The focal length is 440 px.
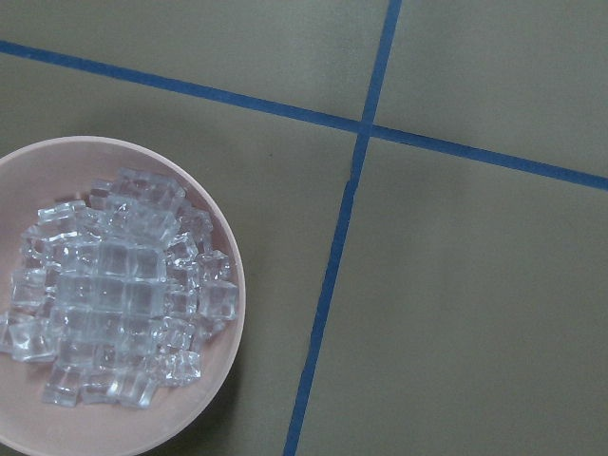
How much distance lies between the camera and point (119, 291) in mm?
312

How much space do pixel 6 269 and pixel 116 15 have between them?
22.4 centimetres

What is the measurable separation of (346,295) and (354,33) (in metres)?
0.220

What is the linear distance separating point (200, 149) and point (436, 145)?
19.7cm

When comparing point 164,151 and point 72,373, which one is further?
point 164,151

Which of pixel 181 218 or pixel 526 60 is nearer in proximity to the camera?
pixel 181 218

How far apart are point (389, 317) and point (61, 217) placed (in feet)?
0.868

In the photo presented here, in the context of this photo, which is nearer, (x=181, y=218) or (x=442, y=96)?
(x=181, y=218)

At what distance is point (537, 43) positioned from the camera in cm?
36.8

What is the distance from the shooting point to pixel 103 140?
0.272 meters

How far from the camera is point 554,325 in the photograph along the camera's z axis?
365 millimetres

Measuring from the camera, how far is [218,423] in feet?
1.196

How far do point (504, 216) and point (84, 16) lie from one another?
39.3cm

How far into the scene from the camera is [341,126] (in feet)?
1.209

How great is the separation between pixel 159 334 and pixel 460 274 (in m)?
0.243

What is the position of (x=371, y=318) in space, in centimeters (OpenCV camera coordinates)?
(5.6, 7.7, 36.6)

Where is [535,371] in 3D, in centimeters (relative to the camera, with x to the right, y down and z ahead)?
(19.1, 12.1, 36.4)

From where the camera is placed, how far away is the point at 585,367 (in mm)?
364

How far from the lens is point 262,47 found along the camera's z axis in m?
0.370

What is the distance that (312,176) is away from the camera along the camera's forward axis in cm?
36.8

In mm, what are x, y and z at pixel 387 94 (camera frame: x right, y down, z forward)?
(69, -111, 369)
